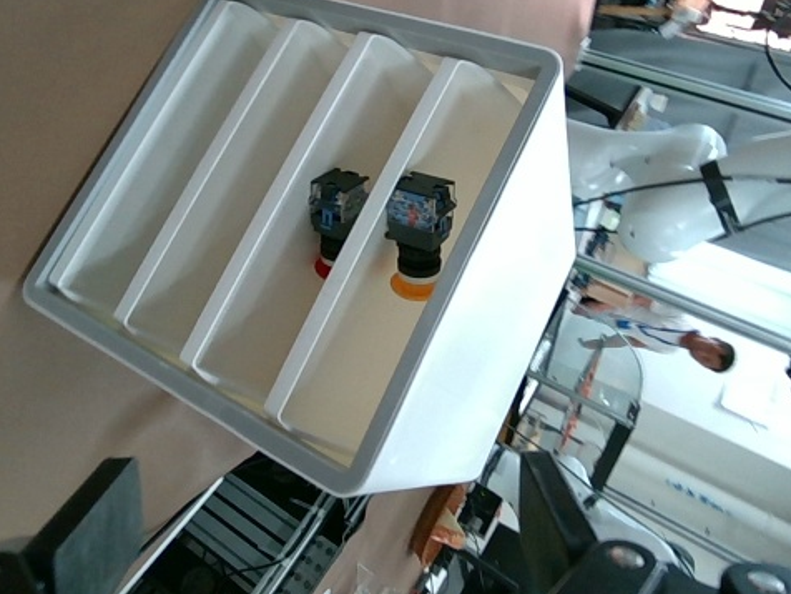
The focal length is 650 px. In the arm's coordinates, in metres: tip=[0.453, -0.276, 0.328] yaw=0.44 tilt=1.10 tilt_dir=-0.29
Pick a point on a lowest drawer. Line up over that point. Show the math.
Lowest drawer: at (143, 175)
Going straight down, the gripper lands: left of the image
Gap right in the image: about 0.163 m
Gap up in the image: about -0.138 m
Image right, in the arm's axes = (cos(yaw), sin(yaw)) = (cos(0.44), sin(0.44)) = (0.905, 0.426)
Image up, in the arm's axes = (-sin(yaw), cos(yaw)) = (-0.426, 0.905)
Move = gap right * image right + gap up * image up = 0.163 * (0.905, 0.426) + (-0.138) * (-0.426, 0.905) = (0.206, -0.055) m
Goal = tip + move = (0.453, -0.276) + (0.206, -0.055) = (0.659, -0.331) m
Distance to move = sqrt(0.206^2 + (-0.055)^2) = 0.213 m
Lined up before moving (within 0.02 m)? 0.213 >= 0.02, so no
